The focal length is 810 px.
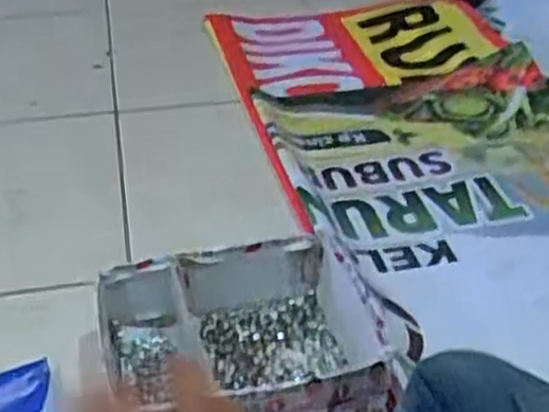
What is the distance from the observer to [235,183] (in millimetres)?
1395

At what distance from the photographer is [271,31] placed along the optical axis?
1536 millimetres

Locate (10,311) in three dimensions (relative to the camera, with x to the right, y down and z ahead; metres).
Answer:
(-0.312, 0.125, 0.963)

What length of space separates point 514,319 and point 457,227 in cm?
17.6

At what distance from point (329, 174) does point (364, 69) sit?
0.33 meters

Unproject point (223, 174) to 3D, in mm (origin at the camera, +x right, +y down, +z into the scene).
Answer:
(-86, -54, 1375)

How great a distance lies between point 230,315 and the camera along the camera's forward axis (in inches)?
35.85

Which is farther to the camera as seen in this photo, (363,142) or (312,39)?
(312,39)

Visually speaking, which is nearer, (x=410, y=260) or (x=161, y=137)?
(x=410, y=260)

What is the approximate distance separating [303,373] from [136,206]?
22.69 inches

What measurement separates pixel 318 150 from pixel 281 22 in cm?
45.7

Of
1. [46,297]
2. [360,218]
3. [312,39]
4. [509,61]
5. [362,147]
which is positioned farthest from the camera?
[312,39]

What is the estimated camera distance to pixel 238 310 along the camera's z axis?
0.91 meters

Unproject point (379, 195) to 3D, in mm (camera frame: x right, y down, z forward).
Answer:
(150, -15, 1159)

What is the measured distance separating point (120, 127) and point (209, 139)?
0.496ft

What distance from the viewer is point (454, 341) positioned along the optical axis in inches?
36.89

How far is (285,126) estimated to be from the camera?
1249mm

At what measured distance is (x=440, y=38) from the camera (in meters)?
1.47

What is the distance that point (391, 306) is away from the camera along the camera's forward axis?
954 millimetres

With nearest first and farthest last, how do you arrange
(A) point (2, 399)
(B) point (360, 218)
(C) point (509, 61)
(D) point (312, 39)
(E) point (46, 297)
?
(A) point (2, 399) < (E) point (46, 297) < (B) point (360, 218) < (C) point (509, 61) < (D) point (312, 39)

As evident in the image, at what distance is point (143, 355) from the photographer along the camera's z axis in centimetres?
88.1

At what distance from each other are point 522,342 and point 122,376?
45.4 centimetres
